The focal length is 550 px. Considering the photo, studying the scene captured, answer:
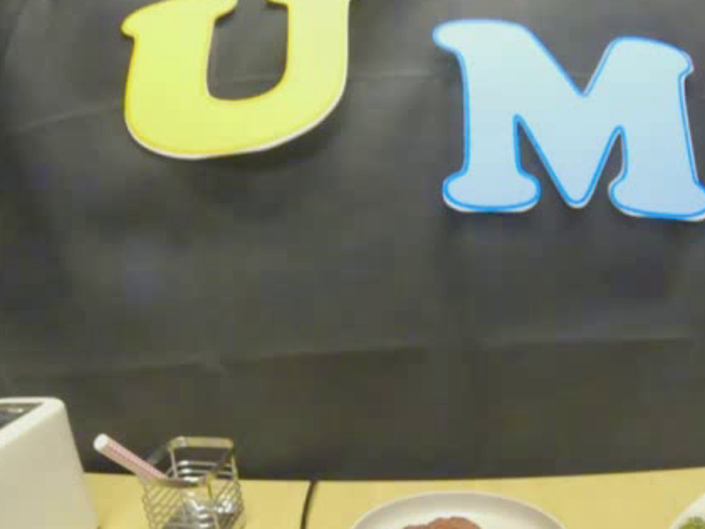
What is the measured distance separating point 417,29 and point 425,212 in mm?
308

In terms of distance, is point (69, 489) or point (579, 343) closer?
point (69, 489)

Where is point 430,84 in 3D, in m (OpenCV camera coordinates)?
(0.095, -0.277, 0.675)

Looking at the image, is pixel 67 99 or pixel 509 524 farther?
pixel 67 99

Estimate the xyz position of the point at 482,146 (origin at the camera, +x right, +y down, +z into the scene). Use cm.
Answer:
(15.9, -17.7, 66.0)

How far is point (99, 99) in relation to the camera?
0.703m

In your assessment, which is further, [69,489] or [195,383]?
[195,383]

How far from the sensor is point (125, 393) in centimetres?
67.3

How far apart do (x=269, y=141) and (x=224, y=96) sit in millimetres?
109

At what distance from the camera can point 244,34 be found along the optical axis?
2.308 ft

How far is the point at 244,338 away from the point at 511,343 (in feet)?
1.100

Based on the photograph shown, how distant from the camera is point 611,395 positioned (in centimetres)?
61.0

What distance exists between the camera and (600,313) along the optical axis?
622 mm

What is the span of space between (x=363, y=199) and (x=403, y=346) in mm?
215

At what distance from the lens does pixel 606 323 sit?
620mm

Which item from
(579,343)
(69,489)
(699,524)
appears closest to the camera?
(699,524)

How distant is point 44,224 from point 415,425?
618 millimetres

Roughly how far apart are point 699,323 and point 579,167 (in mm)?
281

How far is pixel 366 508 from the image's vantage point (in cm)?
54.6

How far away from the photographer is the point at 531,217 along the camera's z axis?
0.644m

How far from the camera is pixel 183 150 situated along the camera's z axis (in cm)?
68.9

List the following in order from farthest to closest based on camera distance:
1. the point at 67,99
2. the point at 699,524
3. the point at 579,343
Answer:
the point at 67,99 > the point at 579,343 > the point at 699,524

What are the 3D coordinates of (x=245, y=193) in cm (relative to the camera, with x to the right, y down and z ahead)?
(-13.5, -10.7, 67.9)
